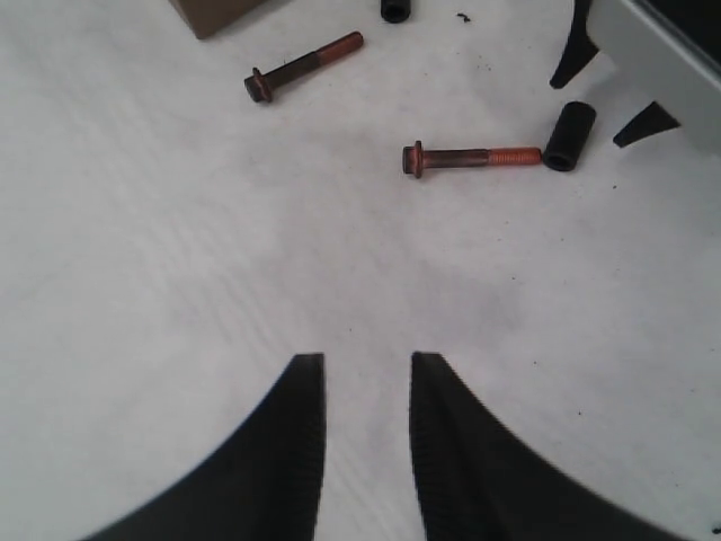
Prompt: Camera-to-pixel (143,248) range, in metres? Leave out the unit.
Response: 0.298

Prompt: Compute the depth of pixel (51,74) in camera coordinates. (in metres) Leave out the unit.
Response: 0.333

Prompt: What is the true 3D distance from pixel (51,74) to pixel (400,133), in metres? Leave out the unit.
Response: 0.210

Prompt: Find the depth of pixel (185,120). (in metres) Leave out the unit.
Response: 0.319

